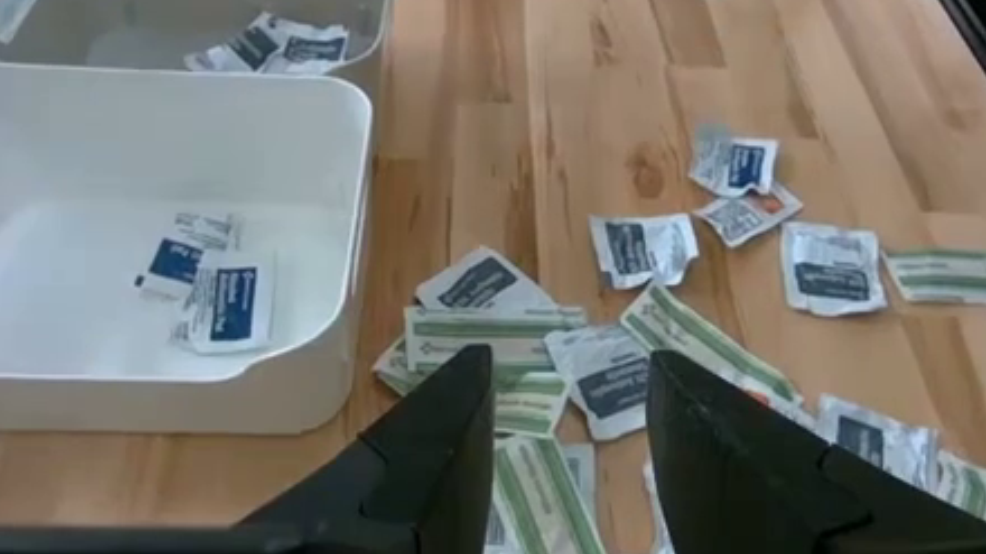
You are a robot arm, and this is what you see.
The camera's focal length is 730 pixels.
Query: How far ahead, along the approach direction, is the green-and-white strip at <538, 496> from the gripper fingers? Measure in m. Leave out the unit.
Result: 0.142
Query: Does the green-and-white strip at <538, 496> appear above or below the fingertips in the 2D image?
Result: below
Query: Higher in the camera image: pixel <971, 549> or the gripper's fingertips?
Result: the gripper's fingertips
